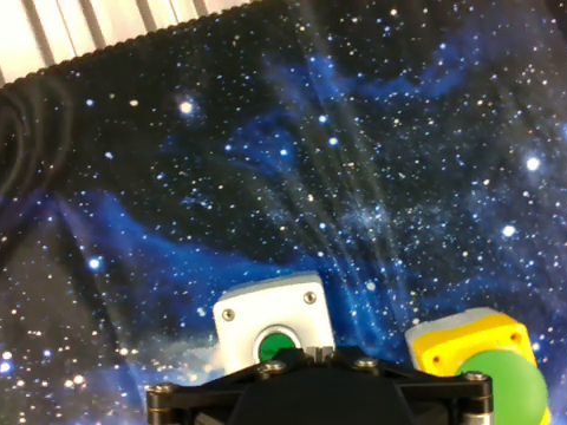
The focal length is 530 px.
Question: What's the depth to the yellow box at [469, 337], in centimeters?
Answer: 32.5 centimeters

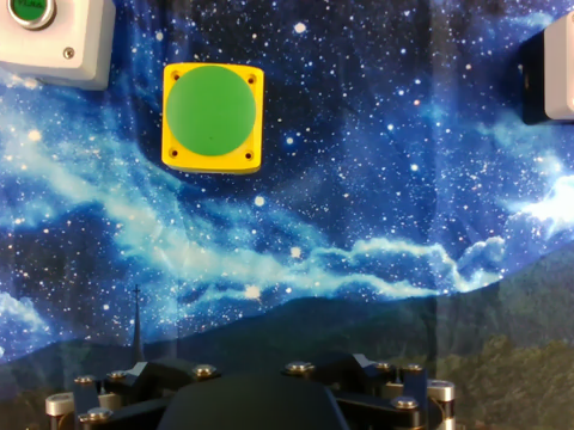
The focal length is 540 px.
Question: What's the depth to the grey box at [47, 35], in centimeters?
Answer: 36.1 centimeters

